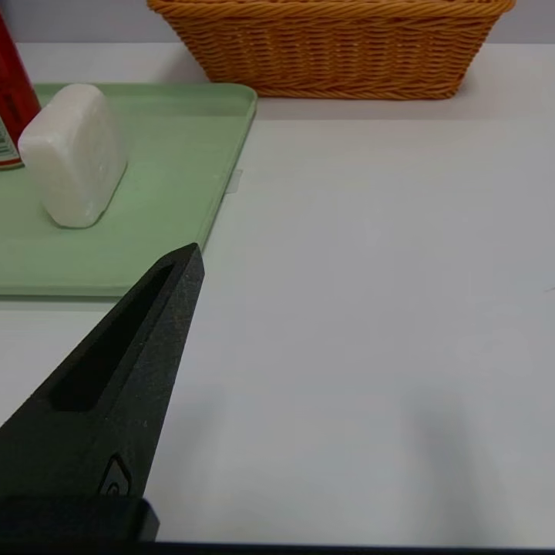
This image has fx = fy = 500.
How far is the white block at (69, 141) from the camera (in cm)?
28.9
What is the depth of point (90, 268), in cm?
27.8
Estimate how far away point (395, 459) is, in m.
0.194
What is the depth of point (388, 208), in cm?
32.3
